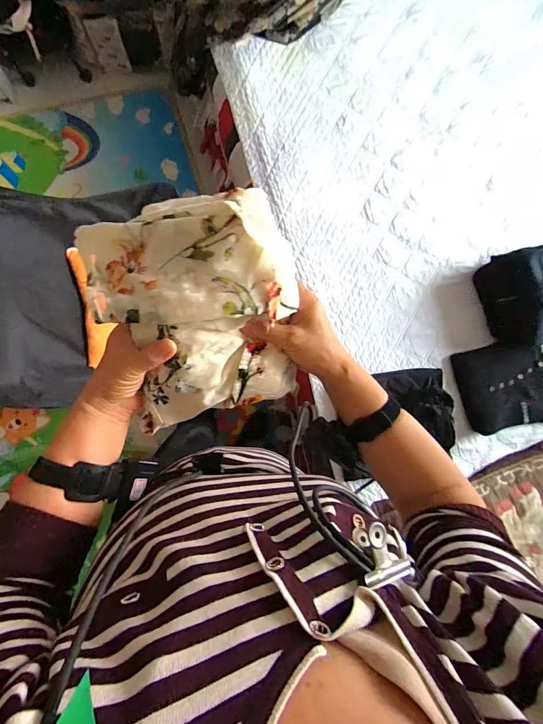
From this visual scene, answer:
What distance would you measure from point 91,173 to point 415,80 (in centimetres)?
119.3

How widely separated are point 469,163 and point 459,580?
46.35 inches

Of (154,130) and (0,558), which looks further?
(154,130)

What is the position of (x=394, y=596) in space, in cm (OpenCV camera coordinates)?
(7.6, 14.5, 20.6)

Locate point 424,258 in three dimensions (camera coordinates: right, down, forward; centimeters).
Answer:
(43.6, -29.7, 95.0)

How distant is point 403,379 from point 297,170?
2.143 ft

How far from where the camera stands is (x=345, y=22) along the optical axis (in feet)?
3.173

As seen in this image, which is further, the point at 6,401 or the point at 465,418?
the point at 465,418

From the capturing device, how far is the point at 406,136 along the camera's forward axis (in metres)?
0.976

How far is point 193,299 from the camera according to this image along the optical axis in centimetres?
30.2

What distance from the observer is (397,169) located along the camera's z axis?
96.6 centimetres

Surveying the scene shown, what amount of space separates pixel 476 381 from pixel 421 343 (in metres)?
0.209

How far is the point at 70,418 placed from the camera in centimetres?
33.1

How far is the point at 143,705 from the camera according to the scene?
0.496 feet

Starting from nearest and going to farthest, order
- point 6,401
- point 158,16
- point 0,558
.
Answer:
1. point 0,558
2. point 6,401
3. point 158,16

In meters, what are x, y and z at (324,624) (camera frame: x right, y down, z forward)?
(0.029, 0.146, 0.184)

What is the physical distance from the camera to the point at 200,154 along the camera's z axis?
4.291 feet

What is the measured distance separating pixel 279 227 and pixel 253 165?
0.630 ft

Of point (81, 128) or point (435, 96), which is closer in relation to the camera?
point (435, 96)

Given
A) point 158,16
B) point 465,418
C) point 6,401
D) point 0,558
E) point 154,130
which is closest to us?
point 0,558

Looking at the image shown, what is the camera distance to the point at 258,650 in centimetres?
17.3

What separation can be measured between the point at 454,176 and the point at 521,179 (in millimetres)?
192

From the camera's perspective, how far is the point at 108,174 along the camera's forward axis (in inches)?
52.08
